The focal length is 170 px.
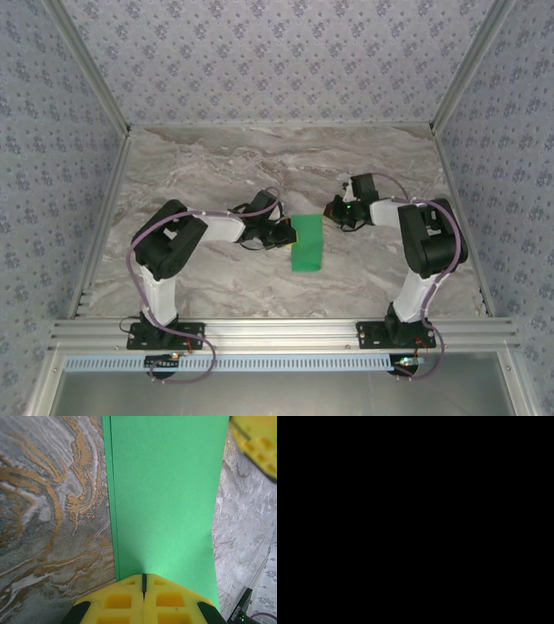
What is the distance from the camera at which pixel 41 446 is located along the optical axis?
46 mm

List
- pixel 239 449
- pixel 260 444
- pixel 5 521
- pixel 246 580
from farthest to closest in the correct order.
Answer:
1. pixel 246 580
2. pixel 239 449
3. pixel 260 444
4. pixel 5 521

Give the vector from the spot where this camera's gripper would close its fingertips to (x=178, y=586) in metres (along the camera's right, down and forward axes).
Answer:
(0.015, -0.006, -0.018)

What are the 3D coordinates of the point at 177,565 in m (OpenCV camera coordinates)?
(0.025, 0.031, 0.116)

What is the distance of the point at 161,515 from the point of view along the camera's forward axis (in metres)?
0.09

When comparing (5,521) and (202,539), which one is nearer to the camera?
(5,521)

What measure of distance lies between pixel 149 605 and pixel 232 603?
32.2cm

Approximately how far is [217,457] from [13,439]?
11.7 centimetres

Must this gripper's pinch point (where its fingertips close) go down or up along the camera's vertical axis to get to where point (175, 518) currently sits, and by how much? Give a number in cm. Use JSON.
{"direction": "up", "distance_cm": 3.6}

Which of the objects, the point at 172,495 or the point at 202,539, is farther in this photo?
the point at 202,539

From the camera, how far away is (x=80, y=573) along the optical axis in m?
0.07

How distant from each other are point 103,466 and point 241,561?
0.29 meters

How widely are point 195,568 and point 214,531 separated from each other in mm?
41

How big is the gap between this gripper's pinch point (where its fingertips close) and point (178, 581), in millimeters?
39

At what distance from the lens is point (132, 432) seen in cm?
6.6

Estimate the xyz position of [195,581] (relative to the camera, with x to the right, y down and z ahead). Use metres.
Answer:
(0.045, 0.051, 0.140)

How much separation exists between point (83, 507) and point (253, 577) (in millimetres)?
509

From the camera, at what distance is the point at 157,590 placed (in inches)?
2.81

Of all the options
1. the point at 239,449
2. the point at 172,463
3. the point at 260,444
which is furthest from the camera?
the point at 239,449

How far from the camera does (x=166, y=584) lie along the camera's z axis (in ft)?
0.25

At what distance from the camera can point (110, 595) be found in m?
0.07

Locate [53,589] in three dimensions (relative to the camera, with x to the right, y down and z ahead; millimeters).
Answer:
(-31, 24, 59)

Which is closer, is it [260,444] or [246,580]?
[260,444]

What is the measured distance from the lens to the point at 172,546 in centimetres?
10.7

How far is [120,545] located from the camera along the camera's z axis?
0.08m

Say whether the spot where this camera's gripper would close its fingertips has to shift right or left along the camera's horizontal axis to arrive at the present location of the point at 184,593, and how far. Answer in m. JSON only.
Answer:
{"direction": "right", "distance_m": 0.017}
